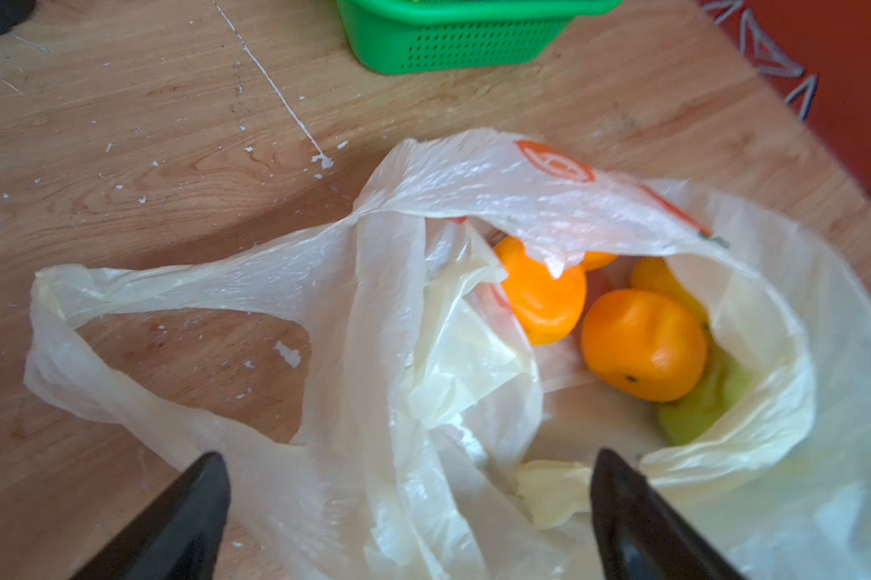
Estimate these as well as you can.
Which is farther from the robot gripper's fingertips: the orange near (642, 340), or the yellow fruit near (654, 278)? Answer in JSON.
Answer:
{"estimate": "yellow fruit"}
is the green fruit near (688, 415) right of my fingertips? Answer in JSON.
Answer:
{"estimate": true}
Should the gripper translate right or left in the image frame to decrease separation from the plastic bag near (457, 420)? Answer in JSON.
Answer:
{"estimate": "right"}
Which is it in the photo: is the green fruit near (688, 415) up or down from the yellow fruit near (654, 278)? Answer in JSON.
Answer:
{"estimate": "down"}
